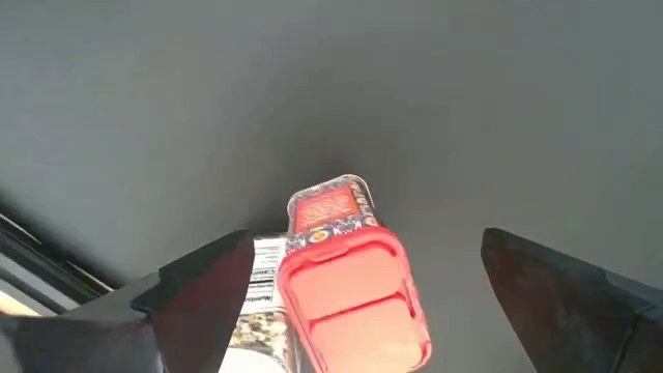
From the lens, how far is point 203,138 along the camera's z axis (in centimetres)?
17.9

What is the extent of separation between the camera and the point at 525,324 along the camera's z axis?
3.33 inches

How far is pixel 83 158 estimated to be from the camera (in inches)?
6.97

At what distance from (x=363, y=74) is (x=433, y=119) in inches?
1.83

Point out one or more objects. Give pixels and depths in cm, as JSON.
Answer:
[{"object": "pink-lidded spice tin", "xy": [347, 275], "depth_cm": 12.0}]

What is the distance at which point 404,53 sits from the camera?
174 millimetres

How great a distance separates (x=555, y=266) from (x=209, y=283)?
8.0cm

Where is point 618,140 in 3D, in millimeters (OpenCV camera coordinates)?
(170, -30, 199)

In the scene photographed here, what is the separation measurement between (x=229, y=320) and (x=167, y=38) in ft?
0.464

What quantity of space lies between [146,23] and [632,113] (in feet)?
0.883

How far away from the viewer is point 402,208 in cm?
20.1

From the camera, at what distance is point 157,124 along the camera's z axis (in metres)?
0.175

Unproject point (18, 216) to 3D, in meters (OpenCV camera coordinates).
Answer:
(-0.175, 0.014, 0.183)

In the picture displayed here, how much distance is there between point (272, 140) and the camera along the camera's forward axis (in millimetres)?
182

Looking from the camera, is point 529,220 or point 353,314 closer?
point 353,314

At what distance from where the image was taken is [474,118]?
0.188 meters

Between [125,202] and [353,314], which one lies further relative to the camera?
[125,202]

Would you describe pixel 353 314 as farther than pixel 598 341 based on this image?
Yes
